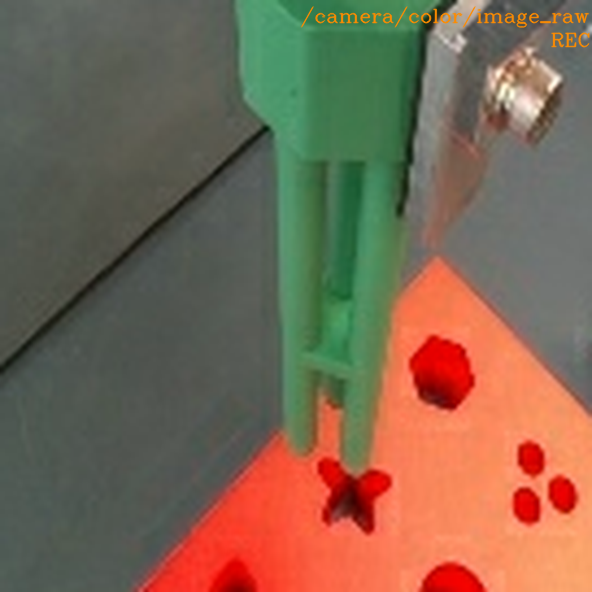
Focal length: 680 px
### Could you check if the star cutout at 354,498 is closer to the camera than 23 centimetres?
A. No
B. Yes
A

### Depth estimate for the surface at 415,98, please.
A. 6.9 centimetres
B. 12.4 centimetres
B

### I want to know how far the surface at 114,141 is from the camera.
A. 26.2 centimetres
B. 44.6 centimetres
B

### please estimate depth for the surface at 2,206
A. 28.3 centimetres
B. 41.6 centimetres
B

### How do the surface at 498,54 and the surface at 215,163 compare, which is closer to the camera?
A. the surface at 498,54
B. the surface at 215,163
A

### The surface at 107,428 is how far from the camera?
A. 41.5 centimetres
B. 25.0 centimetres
A

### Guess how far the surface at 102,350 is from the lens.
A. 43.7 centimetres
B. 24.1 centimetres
A

